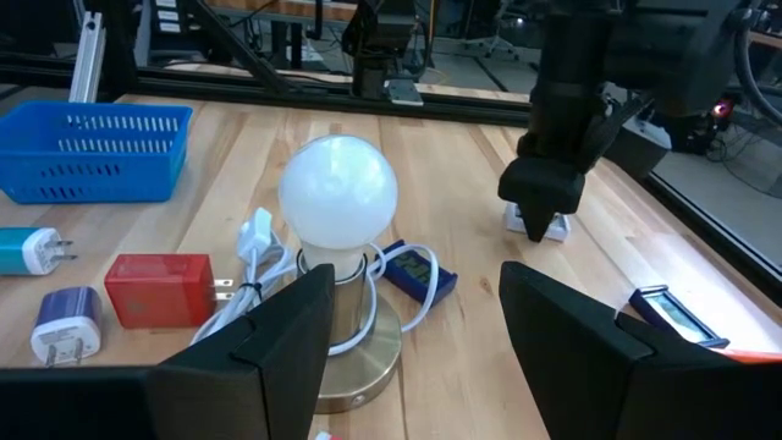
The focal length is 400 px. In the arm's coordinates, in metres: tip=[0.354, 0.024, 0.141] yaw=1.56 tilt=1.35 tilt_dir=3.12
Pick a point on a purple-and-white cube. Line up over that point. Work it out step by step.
Purple-and-white cube: pixel (70, 323)
Going straight down, the gripper lands: below the image
Gap right in the image ≈ -0.188 m
Gap up in the image ≈ 0.076 m
Image right, in the arm's axes = (cos(yaw), sin(yaw)) = (cos(1.56), sin(1.56)) = (0.011, 1.000)
Image up, in the arm's axes = (-sin(yaw), cos(yaw)) = (-1.000, 0.011)
Move = gap right * image right + gap up * image up = -0.188 * (0.011, 1.000) + 0.076 * (-1.000, 0.011) = (-0.078, -0.187) m
Target = tip + move = (0.354, 0.024) + (-0.078, -0.187) = (0.276, -0.163) m
Distance to move = sqrt((-0.078)^2 + (-0.187)^2) = 0.203 m
Lined up before the move (within 0.02 m)? 0.203 >= 0.02, so no
